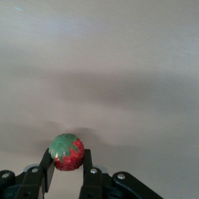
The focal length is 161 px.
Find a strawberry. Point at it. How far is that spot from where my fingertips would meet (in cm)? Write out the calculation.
Where the fingertips would meet: pixel (69, 158), depth ≈ 16.4 cm
Strawberry: pixel (67, 152), depth ≈ 13.5 cm
Ahead = object depth - fingertip depth = 13.5 - 16.4 = -2.9 cm
Right of the fingertips ≈ 0.0 cm
Down from the fingertips ≈ -1.6 cm
Straight-line distance = sqrt(ahead^2 + right^2 + down^2) = sqrt((-2.9)^2 + 0.0^2 + (-1.6)^2) = 3.3 cm
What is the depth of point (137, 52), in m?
0.149
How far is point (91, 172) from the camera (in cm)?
11.4
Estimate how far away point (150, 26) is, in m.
0.142
